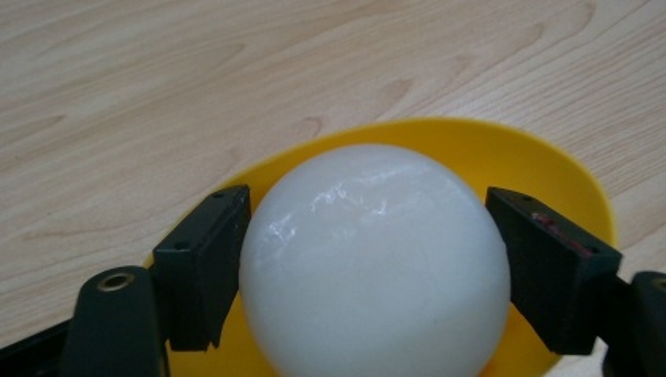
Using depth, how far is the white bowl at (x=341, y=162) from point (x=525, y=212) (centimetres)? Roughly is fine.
Not in the image.
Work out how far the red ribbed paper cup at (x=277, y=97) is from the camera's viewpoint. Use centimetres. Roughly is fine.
Red ribbed paper cup not visible.
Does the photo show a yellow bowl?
Yep.
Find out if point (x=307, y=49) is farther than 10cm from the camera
Yep.
